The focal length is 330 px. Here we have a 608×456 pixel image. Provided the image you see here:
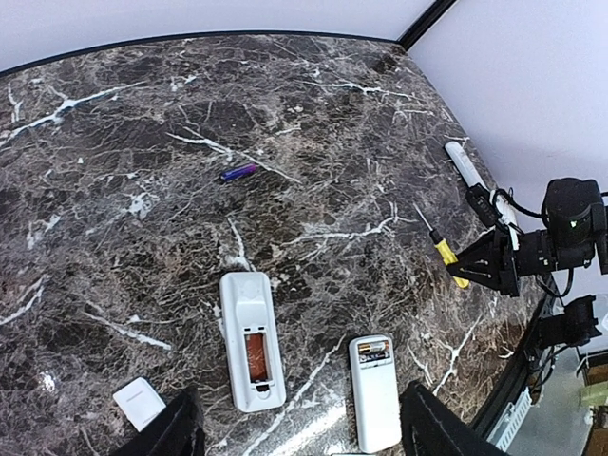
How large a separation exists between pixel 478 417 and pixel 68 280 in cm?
56.1

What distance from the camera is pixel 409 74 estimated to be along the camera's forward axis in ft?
2.167

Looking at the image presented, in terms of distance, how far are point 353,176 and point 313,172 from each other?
65 millimetres

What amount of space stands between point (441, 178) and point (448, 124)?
0.619ft

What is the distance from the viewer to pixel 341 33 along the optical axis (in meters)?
0.622

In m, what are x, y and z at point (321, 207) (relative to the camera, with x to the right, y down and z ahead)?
(0.032, -0.027, 0.398)

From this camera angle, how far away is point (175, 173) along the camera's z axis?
1.082 feet

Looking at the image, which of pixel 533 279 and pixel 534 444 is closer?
pixel 534 444

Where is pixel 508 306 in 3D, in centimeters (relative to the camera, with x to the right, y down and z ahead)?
(40.1, 14.5, 51.3)

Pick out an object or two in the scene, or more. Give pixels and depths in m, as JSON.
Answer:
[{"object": "remote", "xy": [250, 313], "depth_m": 0.290}, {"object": "white cover", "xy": [140, 403], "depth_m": 0.232}, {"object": "purplish slim cylinder", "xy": [239, 172], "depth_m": 0.356}, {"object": "batteries", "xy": [374, 356], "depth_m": 0.337}]

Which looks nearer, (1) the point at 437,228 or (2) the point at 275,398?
(2) the point at 275,398

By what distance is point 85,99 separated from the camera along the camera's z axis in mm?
309

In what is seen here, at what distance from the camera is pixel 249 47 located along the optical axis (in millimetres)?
457

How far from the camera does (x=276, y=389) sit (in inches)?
10.76

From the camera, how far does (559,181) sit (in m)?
0.285

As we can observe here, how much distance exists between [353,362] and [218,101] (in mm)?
353

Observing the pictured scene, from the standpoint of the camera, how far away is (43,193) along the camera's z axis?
0.840ft

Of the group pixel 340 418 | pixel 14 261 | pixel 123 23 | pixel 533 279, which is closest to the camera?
pixel 14 261
